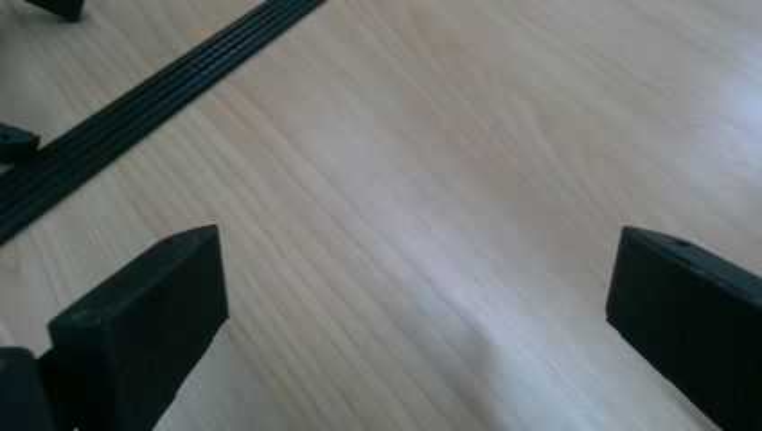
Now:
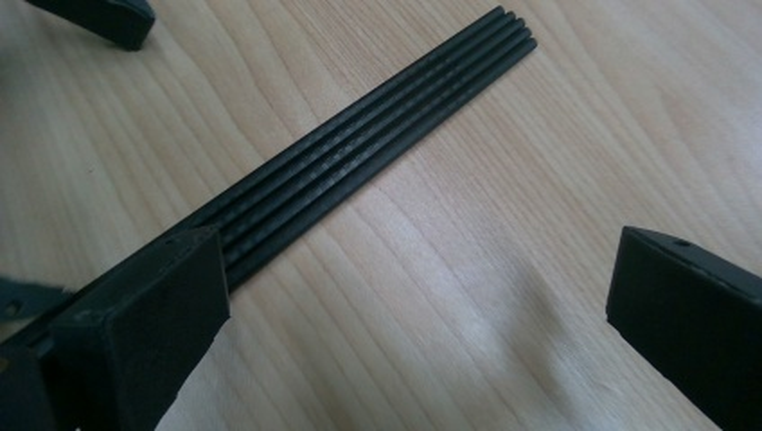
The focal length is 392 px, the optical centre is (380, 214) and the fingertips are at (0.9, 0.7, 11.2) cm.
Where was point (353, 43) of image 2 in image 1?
[218, 6]
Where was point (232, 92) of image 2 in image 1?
[139, 39]
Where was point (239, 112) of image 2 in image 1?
[144, 49]
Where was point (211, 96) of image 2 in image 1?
[126, 43]
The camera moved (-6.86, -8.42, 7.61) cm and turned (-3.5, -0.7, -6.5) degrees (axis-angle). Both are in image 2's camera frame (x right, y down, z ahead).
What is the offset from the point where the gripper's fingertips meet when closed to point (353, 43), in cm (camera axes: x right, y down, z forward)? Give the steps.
Same point in image 1: (218, 6)
Lens distortion: small
Without the rotation = (218, 6) rotated by (3.5, 0.7, 6.5) degrees = (244, -42)
Shift in x = 244 − 353 = -109 px
Pixels from centre = 244 − 380 = -136 px
Depth = (focal length × move right − pixels from centre × move ahead) ÷ shift = (392 × (-6.86) − (-136) × 7.61) ÷ (-109) = (-2689.12 − (-1034.96)) ÷ (-109) = -1654.16 ÷ (-109) = 15.2 cm
Right of the camera = (x − centre x) × depth ÷ focal length = (353 − 380) × 15.2 ÷ 392 = -1.0 cm
Down from the camera = (y − centre y) × depth ÷ focal length = (43 − 214) × 15.2 ÷ 392 = -6.6 cm
From the fingertips = (right, down, depth) − fingertips = (-1.0, -6.6, 15.2) − (0.9, 0.7, 11.2) = (-1.9, -7.3, 4.0) cm
Between the fingers? no
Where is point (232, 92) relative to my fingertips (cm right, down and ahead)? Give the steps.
Same point in image 1: (139, 39)
Lens distortion: small
Without the rotation = (139, 39) rotated by (3.5, 0.7, 6.5) degrees = (161, -16)
Shift in y = -16 − 92 = -108 px
Pixels from centre = -16 − 214 = -230 px
Depth = (focal length × move down − pixels from centre × move ahead) ÷ shift = (392 × (-8.42) − (-230) × 7.61) ÷ (-108) = (-3300.64 − (-1750.3)) ÷ (-108) = -1550.34 ÷ (-108) = 14.4 cm
Right of the camera = (x − centre x) × depth ÷ focal length = (232 − 380) × 14.4 ÷ 392 = -5.4 cm
Down from the camera = (y − centre y) × depth ÷ focal length = (92 − 214) × 14.4 ÷ 392 = -4.5 cm
From the fingertips = (right, down, depth) − fingertips = (-5.4, -4.5, 14.4) − (0.9, 0.7, 11.2) = (-6.3, -5.2, 3.2) cm
Between the fingers? no
